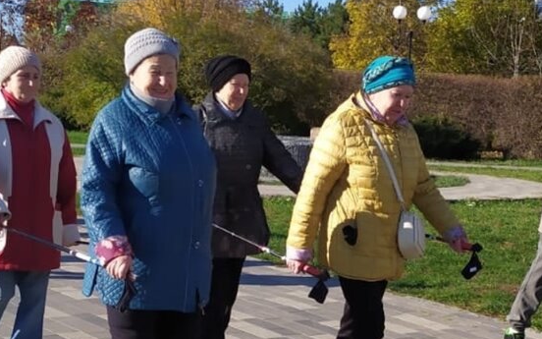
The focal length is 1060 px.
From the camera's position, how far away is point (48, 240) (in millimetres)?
4808

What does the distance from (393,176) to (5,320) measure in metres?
2.95

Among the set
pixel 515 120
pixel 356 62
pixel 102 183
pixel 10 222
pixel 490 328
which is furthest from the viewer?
pixel 356 62

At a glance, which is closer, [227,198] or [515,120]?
[227,198]

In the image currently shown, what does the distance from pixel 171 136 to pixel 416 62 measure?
35.6 m

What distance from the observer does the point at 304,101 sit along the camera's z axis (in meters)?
26.7

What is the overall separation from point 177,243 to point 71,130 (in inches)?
1049

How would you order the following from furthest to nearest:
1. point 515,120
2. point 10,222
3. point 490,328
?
point 515,120 → point 490,328 → point 10,222

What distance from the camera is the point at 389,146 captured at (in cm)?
430

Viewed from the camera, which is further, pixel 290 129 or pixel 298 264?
pixel 290 129

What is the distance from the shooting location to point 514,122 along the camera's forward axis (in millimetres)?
26304

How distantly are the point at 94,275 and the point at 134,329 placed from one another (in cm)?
26

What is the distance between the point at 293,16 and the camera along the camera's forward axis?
6505cm

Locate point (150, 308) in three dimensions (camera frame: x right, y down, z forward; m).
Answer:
(-0.43, 0.50, 3.85)

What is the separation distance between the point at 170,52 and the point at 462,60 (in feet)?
115

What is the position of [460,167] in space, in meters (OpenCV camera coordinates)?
(3.72, -0.04, 20.70)

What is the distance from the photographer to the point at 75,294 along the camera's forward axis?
7.10m

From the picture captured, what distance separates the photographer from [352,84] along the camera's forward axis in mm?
27545

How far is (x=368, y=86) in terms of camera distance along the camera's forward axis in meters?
4.31

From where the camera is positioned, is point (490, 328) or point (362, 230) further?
point (490, 328)

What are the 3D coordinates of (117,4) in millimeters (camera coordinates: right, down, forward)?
(-6144, -6614, 43053)

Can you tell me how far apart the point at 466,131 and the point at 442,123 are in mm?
1452

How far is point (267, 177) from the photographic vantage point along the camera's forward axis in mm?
15977
